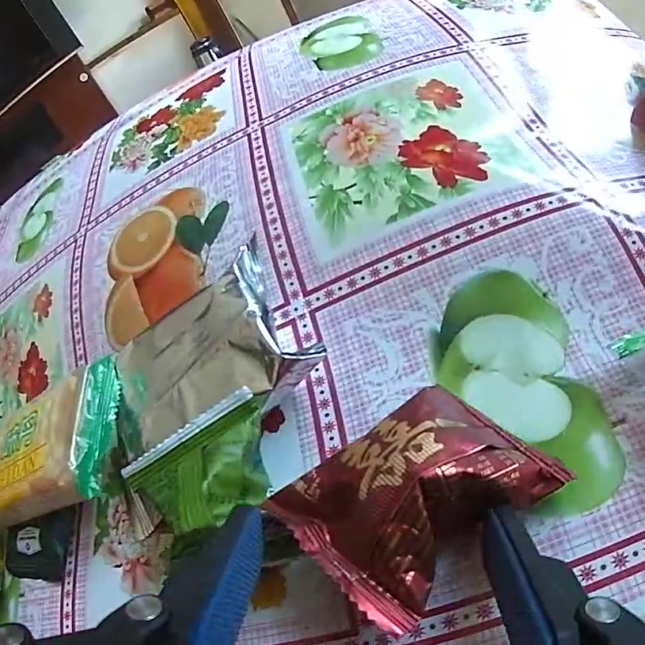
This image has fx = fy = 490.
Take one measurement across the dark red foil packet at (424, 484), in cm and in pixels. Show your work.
Actual size ≈ 5.5 cm
Opposite edges: (328, 574), (491, 422)
Size in the image = sqrt((491 - 328)^2 + (574 - 422)^2) = 223 px
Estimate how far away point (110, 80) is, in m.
1.592
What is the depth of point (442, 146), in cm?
18.5
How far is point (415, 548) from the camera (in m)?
0.107
